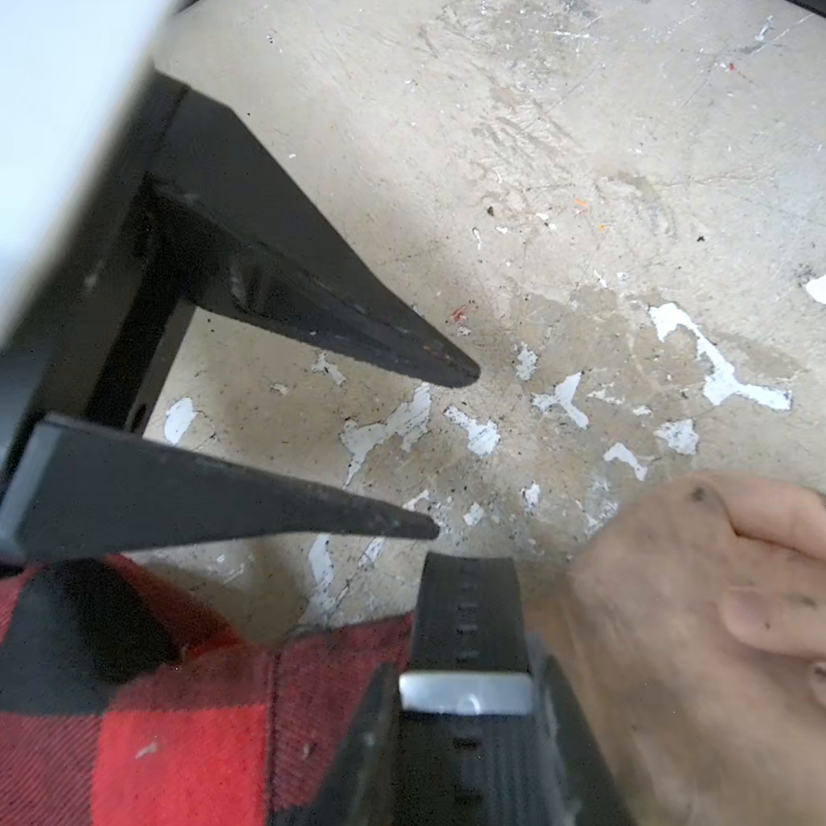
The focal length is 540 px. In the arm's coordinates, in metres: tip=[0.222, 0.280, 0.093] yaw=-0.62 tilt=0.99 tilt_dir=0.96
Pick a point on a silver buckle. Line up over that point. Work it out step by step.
Silver buckle: at (464, 692)
Where the gripper would land: (461, 690)
Offset right in the picture ≈ 0.001 m
Offset up in the picture ≈ -0.001 m
Picture right, in the arm's axes = (cos(yaw), sin(yaw)) = (cos(-0.62), sin(-0.62)) = (0.814, -0.581)
Picture up, in the arm's axes = (-sin(yaw), cos(yaw)) = (0.581, 0.814)
Move = offset right × picture right + offset up × picture up = 0.001 × (0.814, -0.581) + (-0.001) × (0.581, 0.814) = (0.000, -0.001) m
Goal = tip + move = (0.222, 0.280) + (0.000, -0.001) = (0.222, 0.279) m
Distance to move = √(0.000² + (-0.001)²) = 0.001 m
Lined up before the move (within 0.02 m)? 0.001 < 0.02, so yes
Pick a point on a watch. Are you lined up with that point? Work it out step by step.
Watch: at (468, 627)
Where the gripper would land: (461, 690)
Offset right in the picture ≈ 0.001 m
Offset up in the picture ≈ 0.009 m
Picture right, in the arm's axes = (cos(yaw), sin(yaw)) = (cos(-0.62), sin(-0.62)) = (0.814, -0.581)
Picture up, in the arm's axes = (-sin(yaw), cos(yaw)) = (0.581, 0.814)
Move = offset right × picture right + offset up × picture up = 0.001 × (0.814, -0.581) + 0.009 × (0.581, 0.814) = (0.006, 0.007) m
Goal = tip + move = (0.222, 0.280) + (0.006, 0.007) = (0.228, 0.287) m
Distance to move = √(0.006² + 0.007²) = 0.009 m
Lined up (within 0.02 m)? 0.009 < 0.02, so yes
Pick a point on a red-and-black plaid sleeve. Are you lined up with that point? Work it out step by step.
Red-and-black plaid sleeve: at (27, 734)
Where the gripper would land: (461, 690)
Offset right in the picture ≈ -0.085 m
Offset up in the picture ≈ -0.008 m
Picture right, in the arm's axes = (cos(yaw), sin(yaw)) = (cos(-0.62), sin(-0.62)) = (0.814, -0.581)
Picture up, in the arm's axes = (-sin(yaw), cos(yaw)) = (0.581, 0.814)
Move = offset right × picture right + offset up × picture up = -0.085 × (0.814, -0.581) + (-0.008) × (0.581, 0.814) = (-0.074, 0.043) m
Goal = tip + move = (0.222, 0.280) + (-0.074, 0.043) = (0.148, 0.323) m
Distance to move = √((-0.074)² + 0.043²) = 0.086 m
Lined up (within 0.02 m)? 0.086 ≥ 0.02, so no
